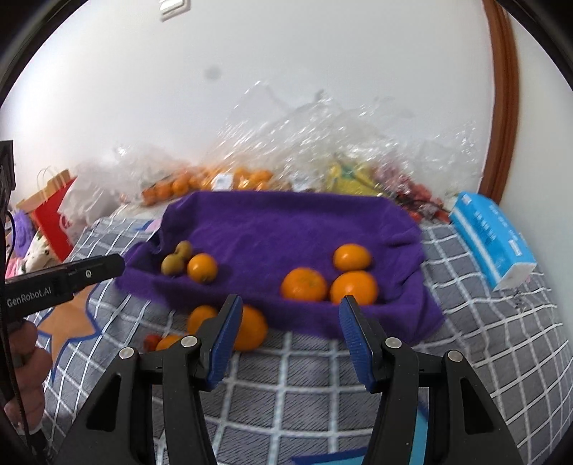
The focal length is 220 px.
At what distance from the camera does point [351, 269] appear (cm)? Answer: 23
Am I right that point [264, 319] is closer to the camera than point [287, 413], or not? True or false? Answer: false
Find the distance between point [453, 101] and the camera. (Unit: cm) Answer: 32
